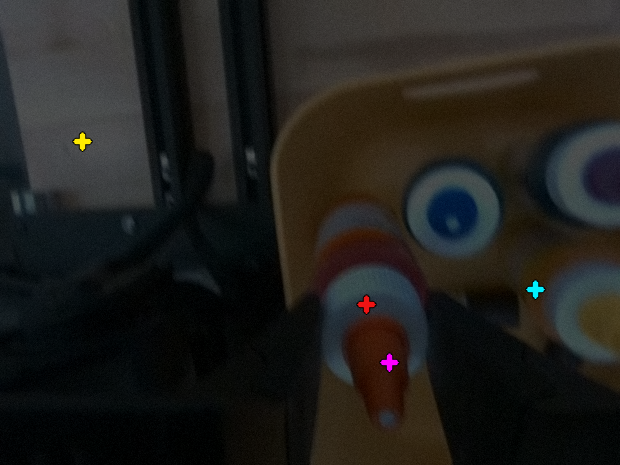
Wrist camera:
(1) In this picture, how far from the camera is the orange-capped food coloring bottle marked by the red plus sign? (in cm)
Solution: about 9.8 cm
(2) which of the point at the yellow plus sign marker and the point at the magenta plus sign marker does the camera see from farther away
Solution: the point at the yellow plus sign marker
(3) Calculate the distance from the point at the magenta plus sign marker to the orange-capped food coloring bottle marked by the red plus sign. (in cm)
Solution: about 1.5 cm
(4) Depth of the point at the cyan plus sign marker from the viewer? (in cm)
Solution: about 13.7 cm
